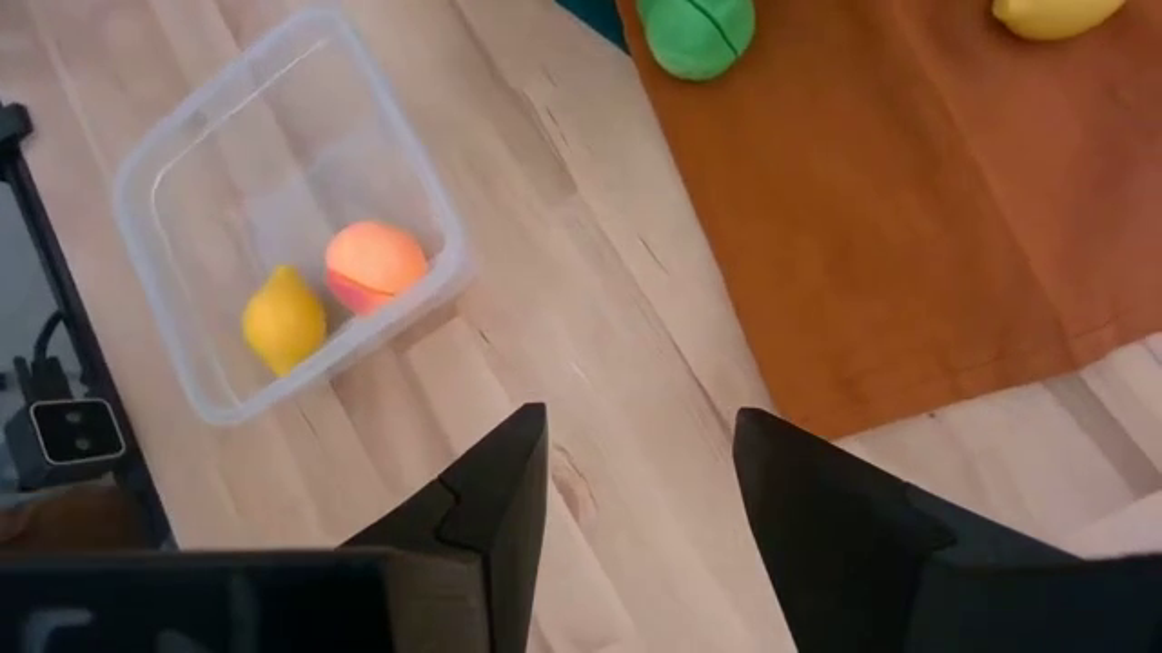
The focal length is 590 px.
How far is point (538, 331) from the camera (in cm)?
32.0
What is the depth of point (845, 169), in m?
0.280
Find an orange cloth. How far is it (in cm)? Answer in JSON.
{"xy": [917, 155], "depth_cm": 27.0}
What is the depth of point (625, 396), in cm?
30.5
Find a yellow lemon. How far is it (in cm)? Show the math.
Pixel: (284, 316)
Opposite edges: (253, 347), (312, 294)
Apparent size = sqrt((312 - 253)^2 + (347 - 294)^2) = 79 px
Actual size ≈ 4.2 cm
Distance = focal length * actual size / apparent size = 590 * 4.2 / 79 = 31.4 cm
